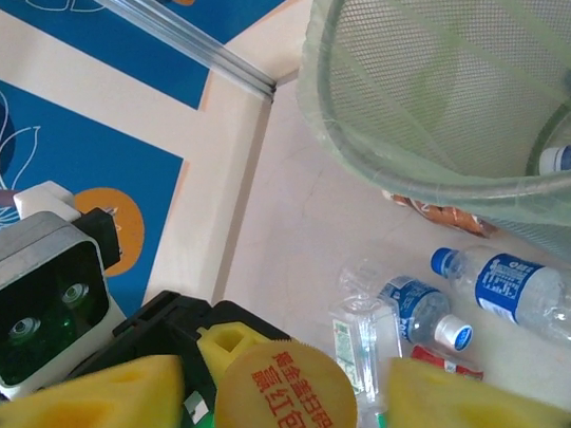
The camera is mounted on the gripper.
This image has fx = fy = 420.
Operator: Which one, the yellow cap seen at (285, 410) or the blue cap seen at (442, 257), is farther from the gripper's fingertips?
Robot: the blue cap
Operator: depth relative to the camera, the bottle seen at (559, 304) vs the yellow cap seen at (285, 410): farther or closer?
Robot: farther
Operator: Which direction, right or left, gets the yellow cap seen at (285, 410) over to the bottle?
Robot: right
